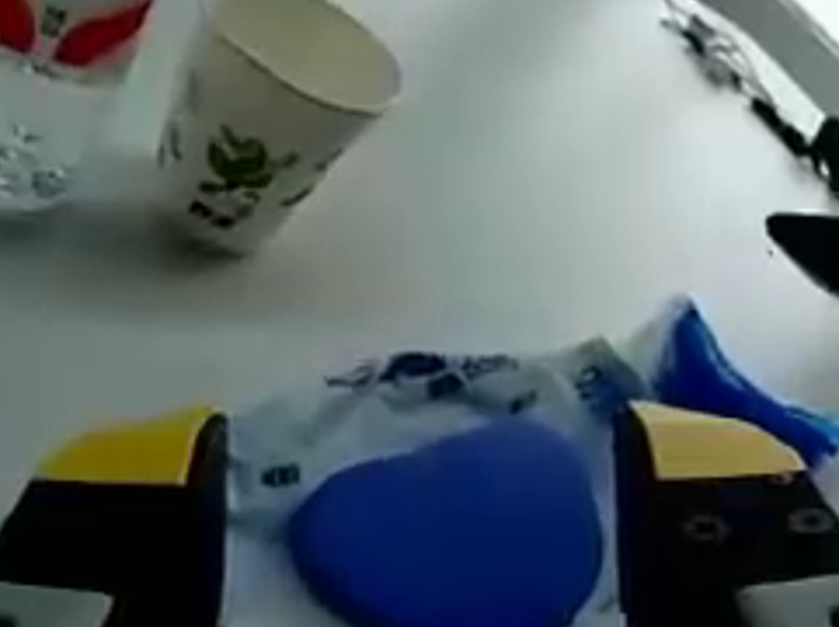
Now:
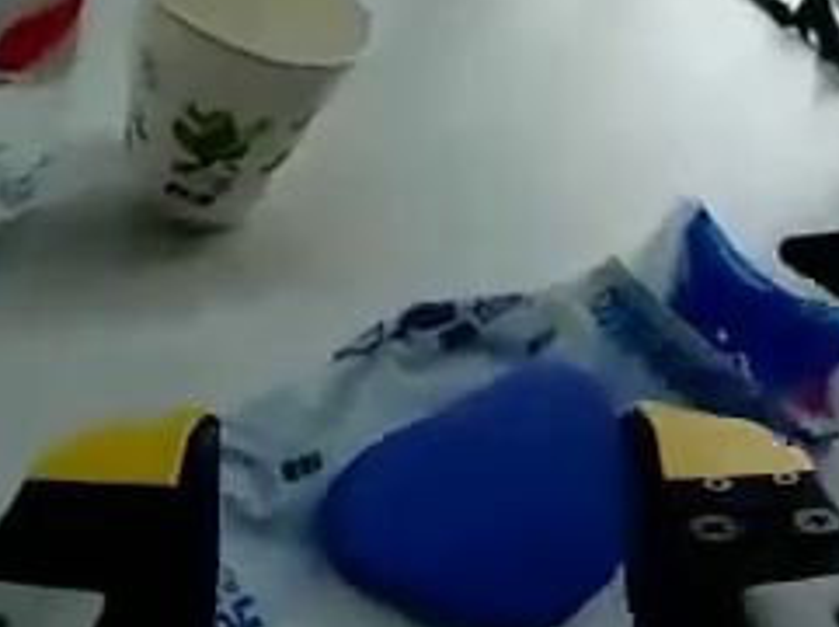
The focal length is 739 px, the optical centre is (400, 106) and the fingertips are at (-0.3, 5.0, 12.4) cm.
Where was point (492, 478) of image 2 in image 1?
[462, 518]
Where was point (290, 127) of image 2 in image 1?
[314, 165]
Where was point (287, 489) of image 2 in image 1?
[264, 492]
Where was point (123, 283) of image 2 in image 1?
[143, 289]
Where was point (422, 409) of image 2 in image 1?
[404, 444]
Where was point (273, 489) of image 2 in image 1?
[251, 490]
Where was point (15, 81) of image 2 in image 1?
[72, 77]
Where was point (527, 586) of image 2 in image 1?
[487, 625]
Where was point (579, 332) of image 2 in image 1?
[560, 401]
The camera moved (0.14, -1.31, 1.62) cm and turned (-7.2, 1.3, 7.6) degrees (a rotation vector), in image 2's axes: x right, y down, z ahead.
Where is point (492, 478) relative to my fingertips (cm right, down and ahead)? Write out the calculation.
Match in image 1: (462, 518)
Lens distortion: too large to triangulate
Depth ≈ 19.0 cm
Right of the camera ≈ 2.6 cm
Down from the camera ≈ 10.6 cm
From the fingertips = (right, down, depth) − fingertips = (2.6, 10.6, 19.0) − (-0.3, 5.0, 12.4) = (2.9, 5.6, 6.6) cm
Between the fingers? no
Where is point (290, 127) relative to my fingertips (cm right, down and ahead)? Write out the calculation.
Match in image 1: (314, 165)
Lens distortion: small
Corrected for the turn = (314, 165) rotated by (7.2, -1.3, -7.6) degrees = (300, 84)
Disparity in y = 84 − 127 = -43 px
Pixels from centre = 84 − 106 = -22 px
Depth = (focal length × move down − pixels from centre × move ahead) / disparity = (739 × (-1.31) − (-22) × 1.62) / (-43) = (-968.09 − (-35.64)) / (-43) = -932.45 / (-43) = 21.7 cm
Right of the camera = (x − centre x) × depth / focal length = (290 − 400) × 21.7 / 739 = -3.2 cm
Down from the camera = (y − centre y) × depth / focal length = (127 − 106) × 21.7 / 739 = 0.6 cm
From the fingertips = (right, down, depth) − fingertips = (-3.2, 0.6, 21.7) − (-0.3, 5.0, 12.4) = (-2.9, -4.4, 9.3) cm
Between the fingers? no
